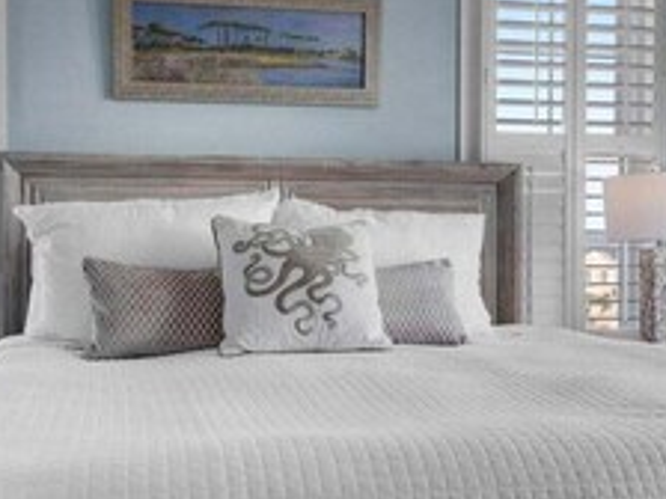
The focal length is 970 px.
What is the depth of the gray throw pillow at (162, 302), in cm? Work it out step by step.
Opposite edges: (90, 305), (223, 305)
Actual size ≈ 35.5 cm
Size in pixels = 223 - 90 = 133 px
Distance = focal length * actual size / size in pixels = 970 * 35.5 / 133 = 258.9 cm
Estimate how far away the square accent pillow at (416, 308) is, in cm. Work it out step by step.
Opposite edges: (378, 302), (458, 302)
Actual size ≈ 23.0 cm
Size in pixels = 458 - 378 = 80 px
Distance = focal length * actual size / size in pixels = 970 * 23.0 / 80 = 278.9 cm
